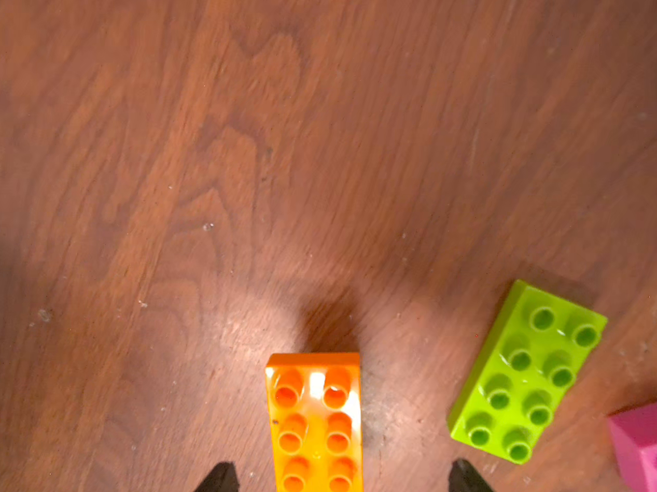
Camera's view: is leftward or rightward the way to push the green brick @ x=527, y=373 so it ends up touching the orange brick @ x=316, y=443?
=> Leftward
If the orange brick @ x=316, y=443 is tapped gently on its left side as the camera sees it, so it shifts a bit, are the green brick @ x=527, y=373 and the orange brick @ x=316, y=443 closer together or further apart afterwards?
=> Closer together
